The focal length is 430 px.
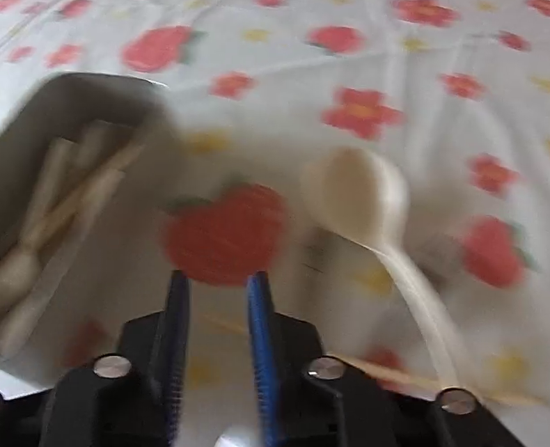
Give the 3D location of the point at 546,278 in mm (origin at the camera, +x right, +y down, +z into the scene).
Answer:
(173, 38, 231)

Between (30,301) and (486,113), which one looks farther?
(486,113)

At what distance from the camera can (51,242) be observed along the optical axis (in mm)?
270

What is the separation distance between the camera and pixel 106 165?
30.0cm

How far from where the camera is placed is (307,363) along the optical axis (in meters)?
0.085

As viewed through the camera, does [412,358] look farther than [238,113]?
No

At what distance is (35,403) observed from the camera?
0.228 ft

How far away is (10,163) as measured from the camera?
275mm

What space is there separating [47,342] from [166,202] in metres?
0.124

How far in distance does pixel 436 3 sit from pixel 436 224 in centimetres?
28.5

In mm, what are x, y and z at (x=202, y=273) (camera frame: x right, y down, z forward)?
(-43, 30, 253)

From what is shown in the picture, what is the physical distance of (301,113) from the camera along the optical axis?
1.047ft

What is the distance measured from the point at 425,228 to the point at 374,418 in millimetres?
207

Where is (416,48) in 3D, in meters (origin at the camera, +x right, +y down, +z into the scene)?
(0.134, -0.155, 0.355)

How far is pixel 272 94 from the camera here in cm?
33.3

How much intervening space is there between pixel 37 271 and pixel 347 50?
311 mm

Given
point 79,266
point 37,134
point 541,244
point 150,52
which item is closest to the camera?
point 79,266

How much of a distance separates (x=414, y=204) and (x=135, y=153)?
17.7 cm

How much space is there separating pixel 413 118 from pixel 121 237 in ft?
0.742

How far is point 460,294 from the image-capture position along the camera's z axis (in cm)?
23.3

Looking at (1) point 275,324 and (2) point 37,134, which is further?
(2) point 37,134

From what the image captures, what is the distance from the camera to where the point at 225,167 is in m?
0.296

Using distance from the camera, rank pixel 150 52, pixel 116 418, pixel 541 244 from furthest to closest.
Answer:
pixel 150 52
pixel 541 244
pixel 116 418
